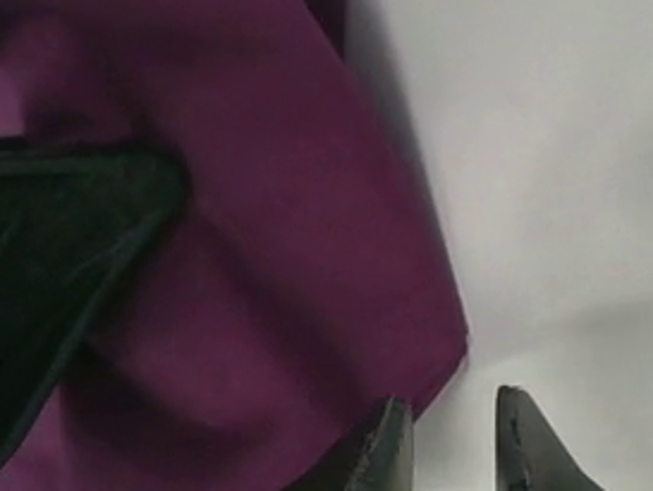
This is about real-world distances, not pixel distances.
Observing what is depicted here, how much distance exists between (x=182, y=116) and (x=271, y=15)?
0.03 m

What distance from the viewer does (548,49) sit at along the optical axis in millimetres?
174

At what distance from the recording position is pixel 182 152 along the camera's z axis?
7.75 inches

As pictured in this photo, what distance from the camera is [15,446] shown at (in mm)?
173

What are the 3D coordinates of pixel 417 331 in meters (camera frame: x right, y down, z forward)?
(0.019, 0.018, 0.200)

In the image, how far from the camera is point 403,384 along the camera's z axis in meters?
0.20

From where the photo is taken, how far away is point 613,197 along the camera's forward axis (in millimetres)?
173

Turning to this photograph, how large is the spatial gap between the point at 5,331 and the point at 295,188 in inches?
2.37

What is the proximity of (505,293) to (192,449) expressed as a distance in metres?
0.07

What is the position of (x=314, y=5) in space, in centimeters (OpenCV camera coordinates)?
(-0.2, -4.9, 19.8)

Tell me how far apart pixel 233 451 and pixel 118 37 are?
0.09m

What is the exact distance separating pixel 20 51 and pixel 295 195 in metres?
0.06

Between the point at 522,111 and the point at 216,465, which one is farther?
the point at 216,465

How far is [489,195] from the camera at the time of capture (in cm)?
19.7

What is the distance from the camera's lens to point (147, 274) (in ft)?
0.65

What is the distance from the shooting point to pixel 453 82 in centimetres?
19.5

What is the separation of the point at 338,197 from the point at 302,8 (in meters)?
0.04

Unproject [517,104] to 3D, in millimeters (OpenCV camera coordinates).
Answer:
(38, -28, 184)

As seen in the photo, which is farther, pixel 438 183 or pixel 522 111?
pixel 438 183

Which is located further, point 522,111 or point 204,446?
point 204,446

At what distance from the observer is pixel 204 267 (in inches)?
7.86
